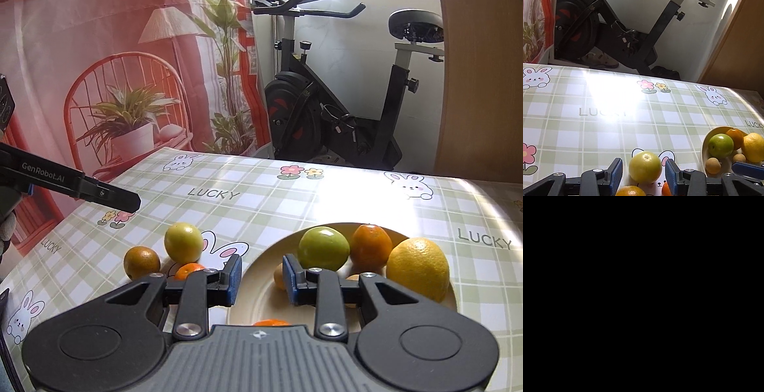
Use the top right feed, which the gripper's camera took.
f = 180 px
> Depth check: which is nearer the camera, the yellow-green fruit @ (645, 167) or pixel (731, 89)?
The yellow-green fruit @ (645, 167)
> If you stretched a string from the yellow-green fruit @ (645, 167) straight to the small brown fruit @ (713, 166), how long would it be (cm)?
12.2 cm
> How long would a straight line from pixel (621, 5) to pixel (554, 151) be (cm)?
118.6 cm
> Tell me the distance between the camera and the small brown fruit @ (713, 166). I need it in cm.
25.8 cm
